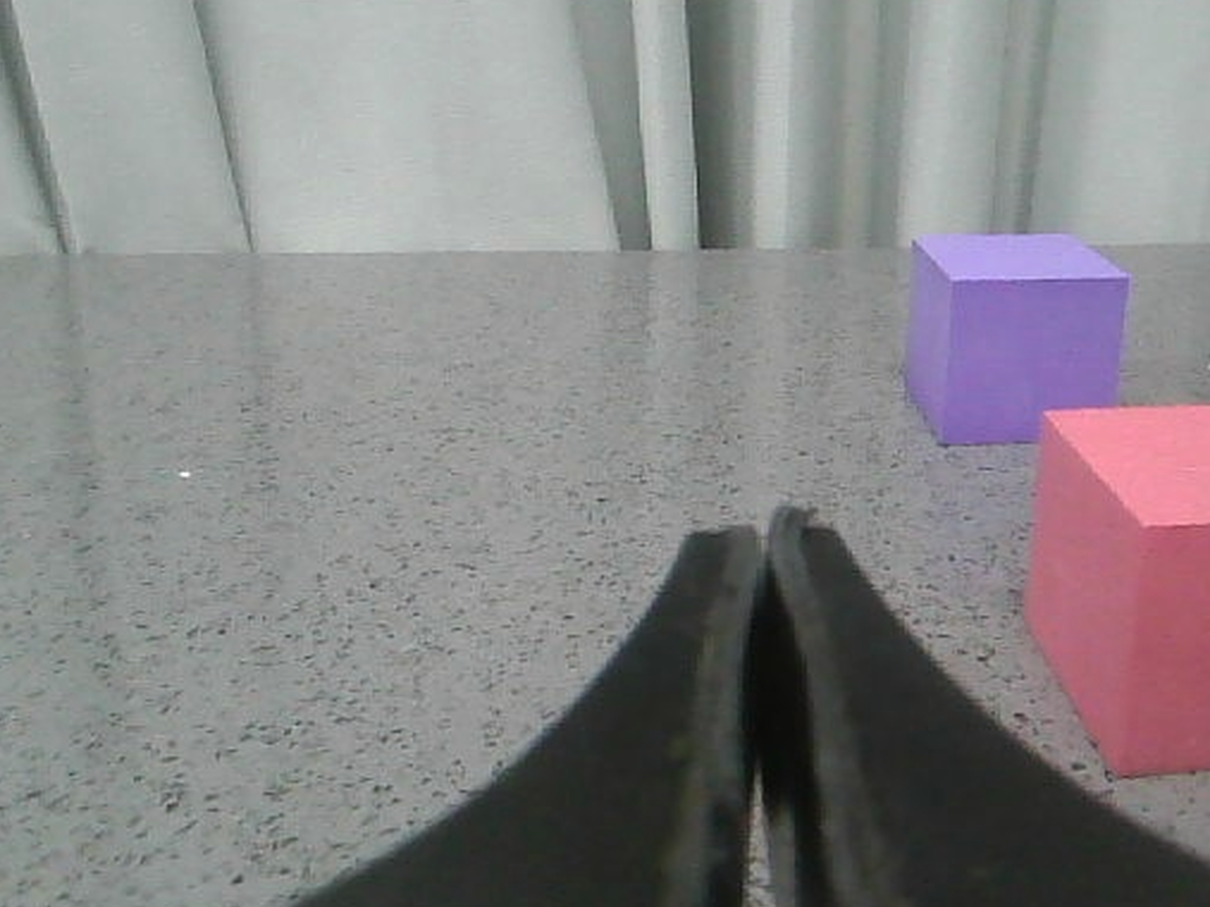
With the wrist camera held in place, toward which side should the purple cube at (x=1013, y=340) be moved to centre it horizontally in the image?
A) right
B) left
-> B
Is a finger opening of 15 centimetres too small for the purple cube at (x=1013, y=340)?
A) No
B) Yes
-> A
